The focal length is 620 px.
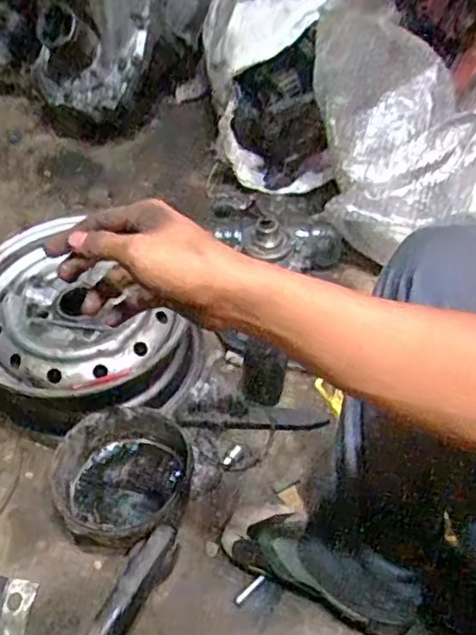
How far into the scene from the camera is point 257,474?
90.7cm

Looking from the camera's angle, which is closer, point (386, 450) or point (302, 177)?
point (386, 450)

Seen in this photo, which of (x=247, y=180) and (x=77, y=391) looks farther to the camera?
(x=247, y=180)

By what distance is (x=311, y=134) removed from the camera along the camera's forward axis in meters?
1.229

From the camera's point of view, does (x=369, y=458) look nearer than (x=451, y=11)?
Yes

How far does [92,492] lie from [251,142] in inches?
28.78

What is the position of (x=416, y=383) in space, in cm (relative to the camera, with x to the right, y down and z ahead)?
(12.1, 4.5, 42.0)

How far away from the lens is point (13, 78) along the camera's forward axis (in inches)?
56.66

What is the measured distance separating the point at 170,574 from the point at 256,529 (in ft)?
0.429

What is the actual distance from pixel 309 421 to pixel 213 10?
0.892 m

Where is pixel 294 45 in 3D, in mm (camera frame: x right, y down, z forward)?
(98, -462, 1150)

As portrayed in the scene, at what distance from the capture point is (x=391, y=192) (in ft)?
3.446

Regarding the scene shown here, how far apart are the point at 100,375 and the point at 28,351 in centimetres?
10.8

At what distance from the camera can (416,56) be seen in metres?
1.112

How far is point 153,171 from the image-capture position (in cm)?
149.5

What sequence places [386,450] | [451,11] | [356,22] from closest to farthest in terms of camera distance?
[386,450]
[356,22]
[451,11]

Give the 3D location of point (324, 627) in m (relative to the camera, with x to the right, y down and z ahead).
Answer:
(0.111, 0.399, 0.760)

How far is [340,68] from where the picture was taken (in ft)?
3.783

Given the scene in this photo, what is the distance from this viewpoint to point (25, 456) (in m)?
0.962

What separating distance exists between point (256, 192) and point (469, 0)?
499mm

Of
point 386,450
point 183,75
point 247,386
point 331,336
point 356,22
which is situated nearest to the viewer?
point 331,336

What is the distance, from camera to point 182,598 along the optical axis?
30.84 inches

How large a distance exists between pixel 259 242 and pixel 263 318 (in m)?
0.563
